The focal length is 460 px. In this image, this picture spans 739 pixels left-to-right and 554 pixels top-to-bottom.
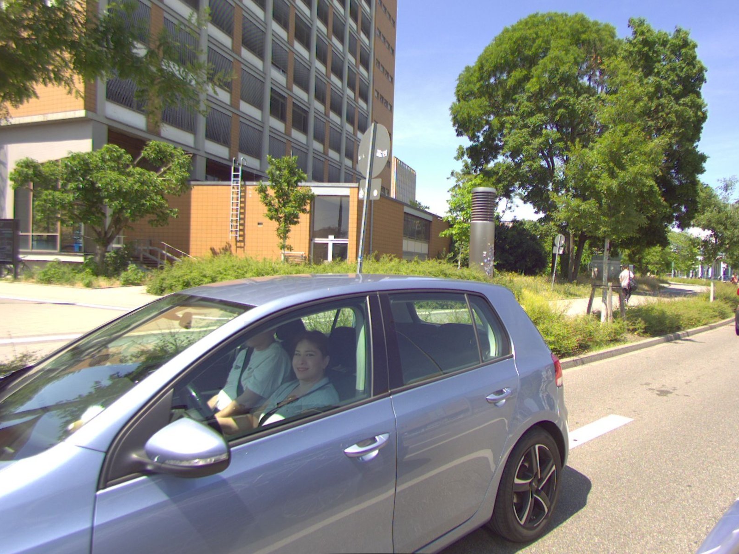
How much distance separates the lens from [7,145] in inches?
961

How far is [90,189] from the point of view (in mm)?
20341

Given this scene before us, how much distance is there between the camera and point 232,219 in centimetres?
2406

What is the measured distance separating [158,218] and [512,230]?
98.2 ft

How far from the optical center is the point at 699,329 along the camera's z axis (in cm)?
1232

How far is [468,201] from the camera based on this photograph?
2118 cm

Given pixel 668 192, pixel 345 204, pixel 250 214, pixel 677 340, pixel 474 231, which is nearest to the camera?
pixel 677 340

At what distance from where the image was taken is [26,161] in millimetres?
19363

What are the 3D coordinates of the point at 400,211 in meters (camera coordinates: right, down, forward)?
(1.88, -3.80, 27.43)

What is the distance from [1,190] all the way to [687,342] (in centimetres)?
3068

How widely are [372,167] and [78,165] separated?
64.0 feet

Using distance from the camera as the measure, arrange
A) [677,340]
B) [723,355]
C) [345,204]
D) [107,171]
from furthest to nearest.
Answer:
[345,204]
[107,171]
[677,340]
[723,355]

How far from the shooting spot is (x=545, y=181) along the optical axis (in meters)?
31.7

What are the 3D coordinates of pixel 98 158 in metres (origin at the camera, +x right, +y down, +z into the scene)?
(-12.13, -5.13, 20.89)

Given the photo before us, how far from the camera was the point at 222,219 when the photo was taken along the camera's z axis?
24299 mm

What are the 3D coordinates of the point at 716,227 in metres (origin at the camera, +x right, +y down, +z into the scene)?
(13.72, -1.89, 17.71)

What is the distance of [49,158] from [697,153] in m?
36.1

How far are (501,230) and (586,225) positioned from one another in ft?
97.8

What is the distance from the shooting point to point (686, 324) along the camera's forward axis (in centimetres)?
1267

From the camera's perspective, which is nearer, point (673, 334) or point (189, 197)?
point (673, 334)

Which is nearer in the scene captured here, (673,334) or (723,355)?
(723,355)

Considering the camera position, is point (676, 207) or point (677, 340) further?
point (676, 207)

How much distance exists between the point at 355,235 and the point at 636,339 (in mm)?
14554
